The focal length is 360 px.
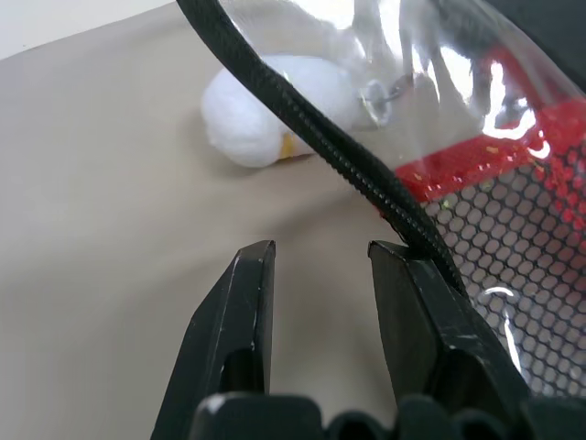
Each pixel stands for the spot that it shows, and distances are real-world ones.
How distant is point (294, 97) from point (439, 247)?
0.045 metres

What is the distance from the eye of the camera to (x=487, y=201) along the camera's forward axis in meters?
0.097

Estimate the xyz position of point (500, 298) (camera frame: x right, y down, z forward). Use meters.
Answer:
(0.058, 0.022, 0.100)

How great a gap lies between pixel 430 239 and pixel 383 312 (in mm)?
21

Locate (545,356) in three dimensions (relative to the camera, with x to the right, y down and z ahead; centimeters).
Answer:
(6.8, 3.7, 9.6)

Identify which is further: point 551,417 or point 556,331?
point 556,331

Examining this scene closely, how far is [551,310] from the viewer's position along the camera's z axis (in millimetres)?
99

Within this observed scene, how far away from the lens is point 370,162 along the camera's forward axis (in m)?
0.073

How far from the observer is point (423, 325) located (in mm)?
67

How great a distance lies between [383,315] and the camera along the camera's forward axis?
87mm

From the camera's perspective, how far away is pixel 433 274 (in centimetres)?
7.5

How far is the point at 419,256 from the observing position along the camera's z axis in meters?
0.081

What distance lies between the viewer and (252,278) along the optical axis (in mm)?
74

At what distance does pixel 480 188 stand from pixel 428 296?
43 mm

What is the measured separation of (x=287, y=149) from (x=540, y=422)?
124 mm

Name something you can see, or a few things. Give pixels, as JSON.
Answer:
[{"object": "white pom-pom", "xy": [240, 124]}]
